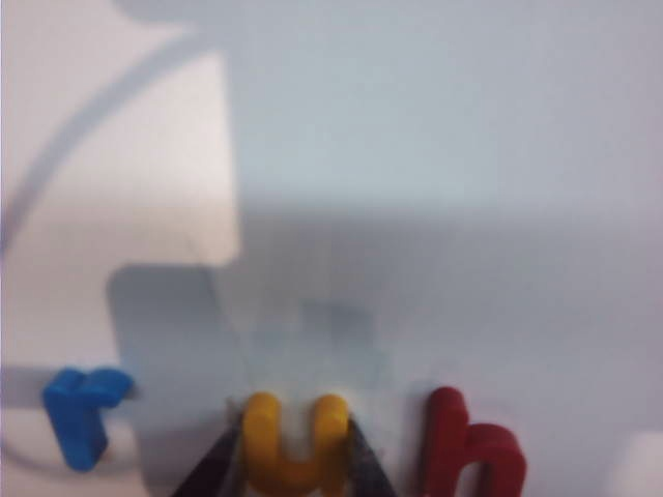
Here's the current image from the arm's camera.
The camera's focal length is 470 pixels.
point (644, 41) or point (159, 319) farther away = point (159, 319)
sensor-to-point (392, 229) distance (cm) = 8
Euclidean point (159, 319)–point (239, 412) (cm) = 3
